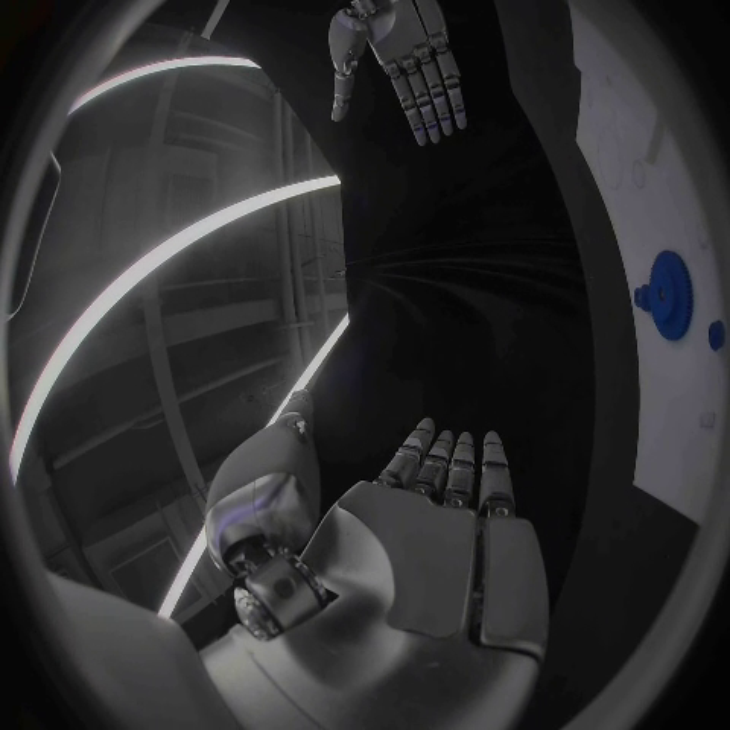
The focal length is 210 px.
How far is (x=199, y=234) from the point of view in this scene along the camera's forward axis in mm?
1015

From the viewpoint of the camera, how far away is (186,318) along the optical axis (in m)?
1.451
